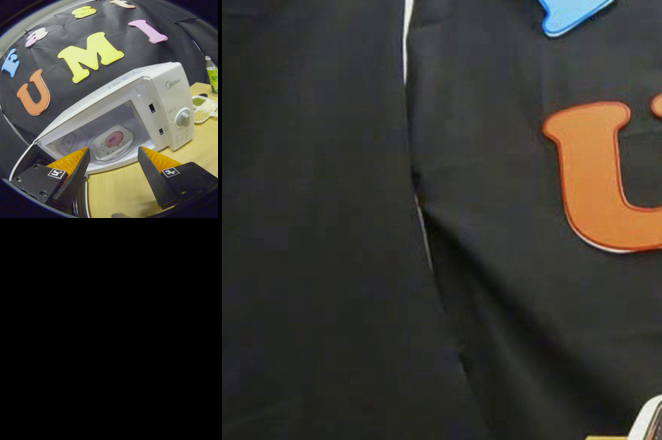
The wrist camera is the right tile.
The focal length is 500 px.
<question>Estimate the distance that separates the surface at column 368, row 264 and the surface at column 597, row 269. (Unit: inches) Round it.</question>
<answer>About 16 in</answer>
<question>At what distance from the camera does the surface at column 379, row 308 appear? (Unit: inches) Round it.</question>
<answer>About 34 in</answer>
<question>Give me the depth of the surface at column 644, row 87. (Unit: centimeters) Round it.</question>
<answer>About 75 cm</answer>
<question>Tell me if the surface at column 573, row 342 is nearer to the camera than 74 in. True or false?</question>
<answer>True</answer>
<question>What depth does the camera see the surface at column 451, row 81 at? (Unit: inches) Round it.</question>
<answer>About 37 in</answer>
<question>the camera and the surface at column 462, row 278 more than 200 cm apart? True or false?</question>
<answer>False</answer>
